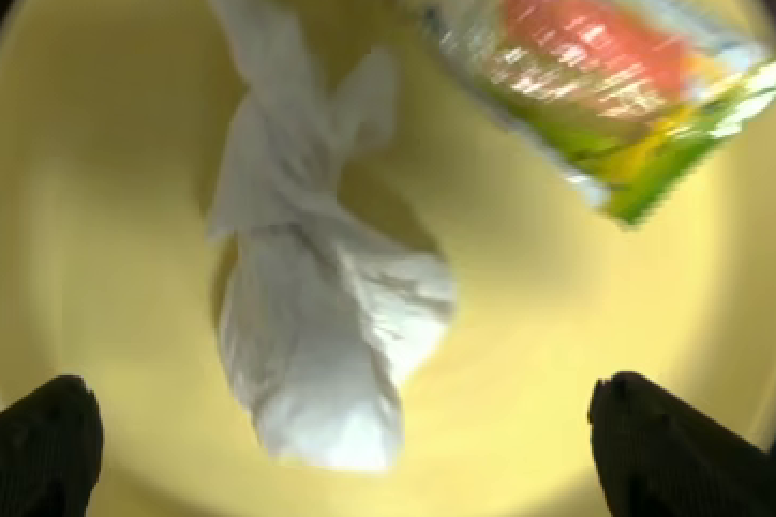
How far is the round yellow plate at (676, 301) laterally from where the fingertips are? Use m.

0.083 to the right

With a tolerance of 0.01 m, is the gripper pointed at the white tissue? True or false?

false

As viewed from the wrist camera, by how much is the wrapper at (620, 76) above or below the gripper's line? Use m.

0.020 up

I'd like the distance from the camera to the round yellow plate. Use m. Leave out the unit.

0.171

How big is the sideways gap from the hand to the wrapper, and which way? Use m.

0.065 to the right

